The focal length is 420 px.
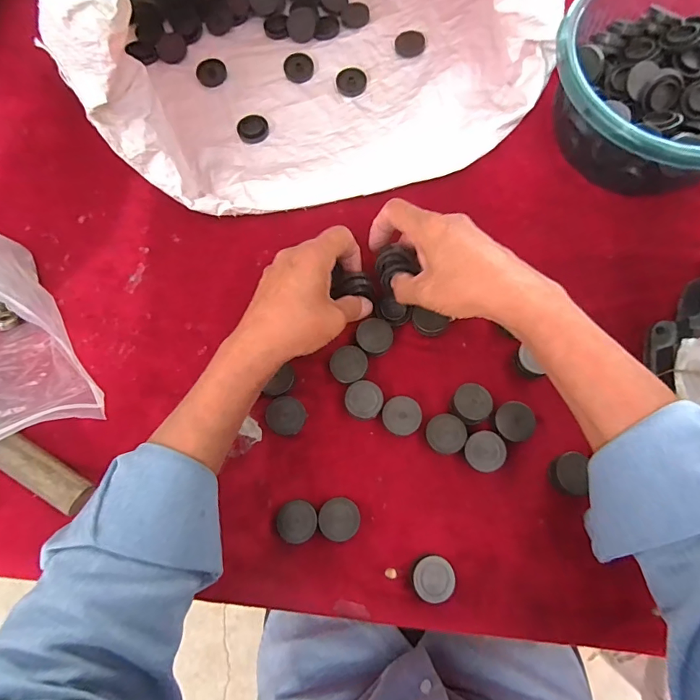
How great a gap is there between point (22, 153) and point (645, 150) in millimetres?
618

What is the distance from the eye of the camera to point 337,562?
34.6cm

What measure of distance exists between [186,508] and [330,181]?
31.9cm

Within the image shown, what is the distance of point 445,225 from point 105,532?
0.302 m

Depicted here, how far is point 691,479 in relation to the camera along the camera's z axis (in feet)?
0.780

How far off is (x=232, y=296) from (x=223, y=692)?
983 millimetres

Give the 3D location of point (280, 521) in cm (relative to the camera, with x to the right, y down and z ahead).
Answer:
(-5.6, 13.9, 34.4)

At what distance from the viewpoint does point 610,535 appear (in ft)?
0.933

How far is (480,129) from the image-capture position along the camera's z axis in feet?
1.389

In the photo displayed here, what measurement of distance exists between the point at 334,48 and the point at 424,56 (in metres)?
0.102

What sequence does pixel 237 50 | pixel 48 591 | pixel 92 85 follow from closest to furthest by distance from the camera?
pixel 48 591 → pixel 92 85 → pixel 237 50

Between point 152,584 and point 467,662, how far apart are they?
370 millimetres

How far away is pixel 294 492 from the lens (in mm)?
361

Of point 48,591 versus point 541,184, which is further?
point 541,184

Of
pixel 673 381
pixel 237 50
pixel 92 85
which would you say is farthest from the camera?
pixel 237 50

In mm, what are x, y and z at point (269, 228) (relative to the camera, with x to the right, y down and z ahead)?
(-81, -122, 425)

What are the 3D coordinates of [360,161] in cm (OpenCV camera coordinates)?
(1.1, -18.9, 42.6)

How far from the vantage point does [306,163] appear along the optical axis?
0.430 meters

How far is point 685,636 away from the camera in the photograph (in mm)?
243

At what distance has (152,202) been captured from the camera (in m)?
0.441

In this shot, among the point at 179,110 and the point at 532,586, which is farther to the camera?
the point at 179,110

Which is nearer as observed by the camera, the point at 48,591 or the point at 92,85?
the point at 48,591

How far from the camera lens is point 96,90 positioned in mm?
315
